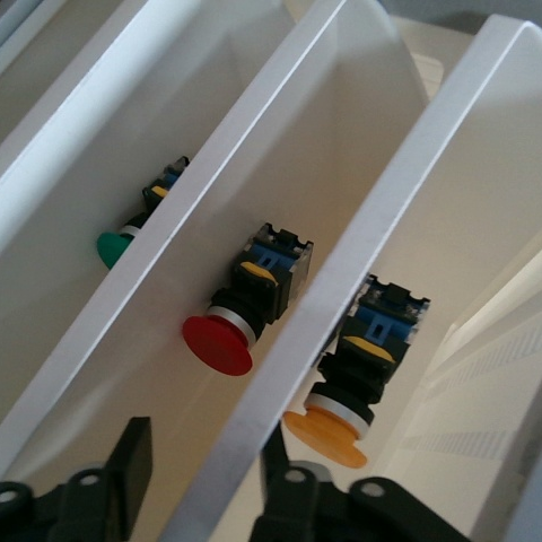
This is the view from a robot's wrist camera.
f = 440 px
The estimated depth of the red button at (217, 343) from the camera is 21cm.
